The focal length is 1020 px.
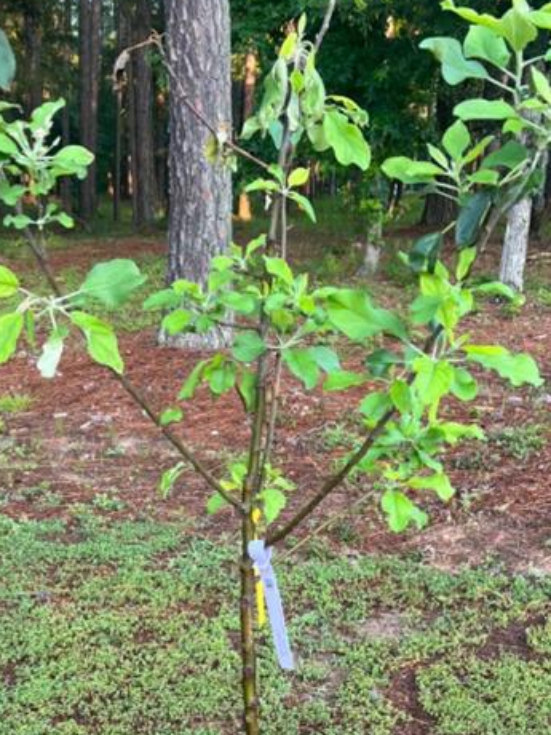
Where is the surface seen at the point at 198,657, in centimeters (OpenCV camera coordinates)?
(-25, 95, 325)

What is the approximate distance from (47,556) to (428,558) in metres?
1.54

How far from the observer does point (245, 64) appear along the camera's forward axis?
2076 cm

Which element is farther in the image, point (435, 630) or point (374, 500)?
point (374, 500)

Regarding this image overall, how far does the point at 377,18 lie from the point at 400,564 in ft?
28.4

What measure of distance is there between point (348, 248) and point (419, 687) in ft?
36.1

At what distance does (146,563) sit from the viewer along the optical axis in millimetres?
4025

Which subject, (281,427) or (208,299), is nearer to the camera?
(208,299)

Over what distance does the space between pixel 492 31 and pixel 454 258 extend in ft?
1.02

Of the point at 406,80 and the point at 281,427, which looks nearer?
the point at 281,427

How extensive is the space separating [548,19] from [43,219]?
714mm

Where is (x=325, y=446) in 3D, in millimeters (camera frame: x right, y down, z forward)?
(264, 427, 5425)

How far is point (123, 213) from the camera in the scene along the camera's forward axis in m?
29.4

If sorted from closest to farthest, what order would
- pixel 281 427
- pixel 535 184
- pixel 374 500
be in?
1. pixel 535 184
2. pixel 374 500
3. pixel 281 427

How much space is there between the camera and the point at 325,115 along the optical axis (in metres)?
1.40

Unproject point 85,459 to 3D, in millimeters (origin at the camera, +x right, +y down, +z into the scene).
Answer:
(-1008, 497, 5456)

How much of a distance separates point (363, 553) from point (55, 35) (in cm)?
2552

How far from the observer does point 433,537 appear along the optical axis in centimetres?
420

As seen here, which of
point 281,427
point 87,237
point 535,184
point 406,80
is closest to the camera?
point 535,184

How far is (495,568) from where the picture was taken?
153 inches

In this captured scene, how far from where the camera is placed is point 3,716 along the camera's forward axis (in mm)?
2910

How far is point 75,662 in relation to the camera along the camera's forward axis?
3215 millimetres

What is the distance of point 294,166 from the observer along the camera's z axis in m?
1.65
